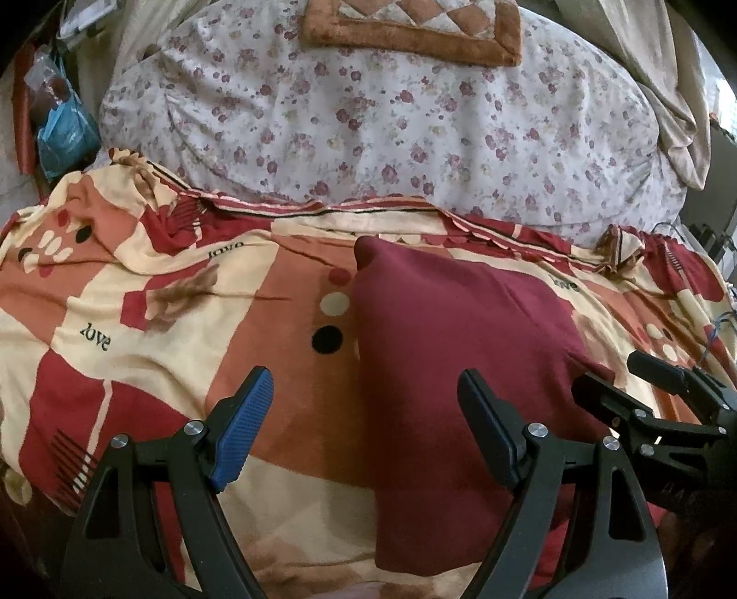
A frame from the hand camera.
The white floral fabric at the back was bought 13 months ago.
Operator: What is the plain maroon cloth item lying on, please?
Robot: A colourful patterned blanket
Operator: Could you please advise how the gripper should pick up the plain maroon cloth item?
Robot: Pinch a fold and lift gently
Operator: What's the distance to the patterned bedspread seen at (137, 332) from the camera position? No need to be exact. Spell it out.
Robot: Twenty-four centimetres.
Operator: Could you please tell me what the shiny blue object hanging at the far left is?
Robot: It appears to be a plastic bag.
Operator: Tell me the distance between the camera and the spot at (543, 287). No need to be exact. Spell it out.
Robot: Twenty-four centimetres.
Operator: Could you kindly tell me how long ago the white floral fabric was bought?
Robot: The white floral fabric was bought 13 months ago.
